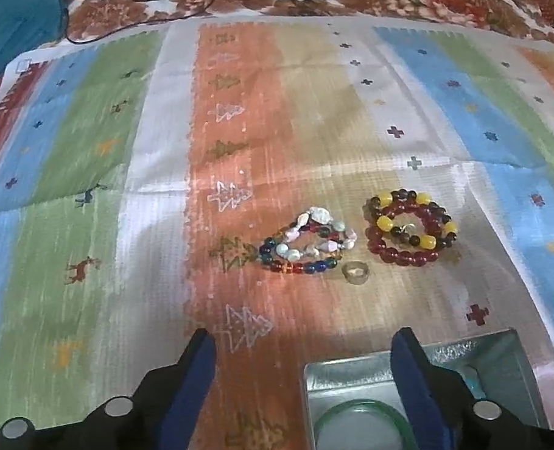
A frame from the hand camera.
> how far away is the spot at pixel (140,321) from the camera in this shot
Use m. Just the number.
0.267
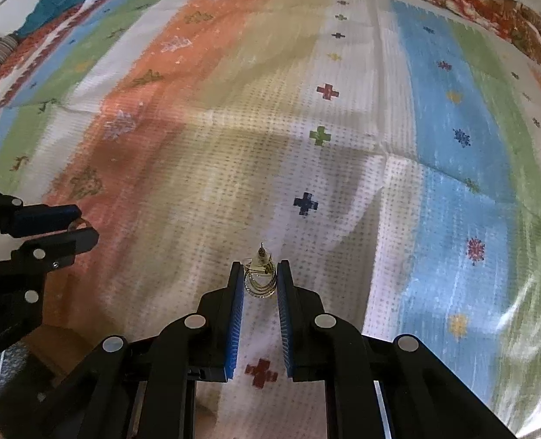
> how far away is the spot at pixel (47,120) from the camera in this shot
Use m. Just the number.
0.225
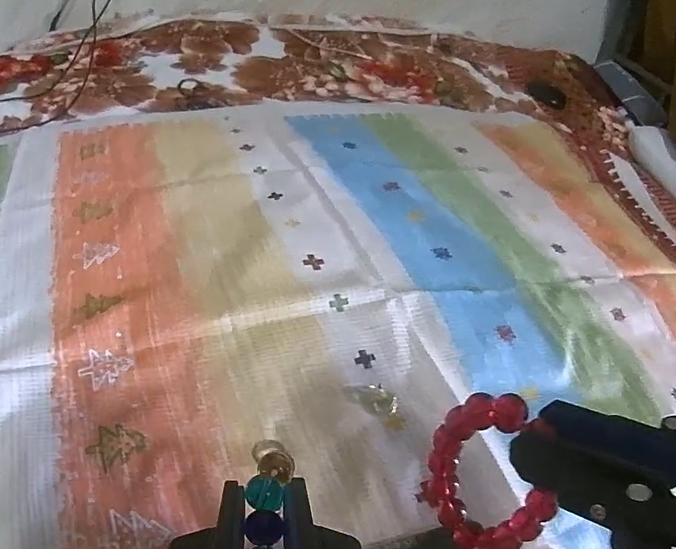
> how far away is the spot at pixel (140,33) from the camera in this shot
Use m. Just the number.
0.800
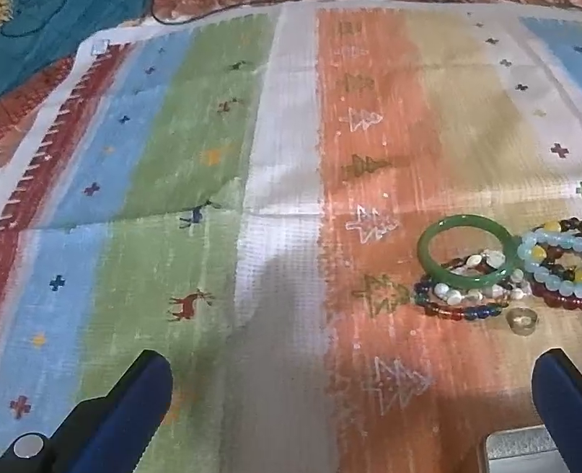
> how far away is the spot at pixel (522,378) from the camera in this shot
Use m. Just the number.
0.248
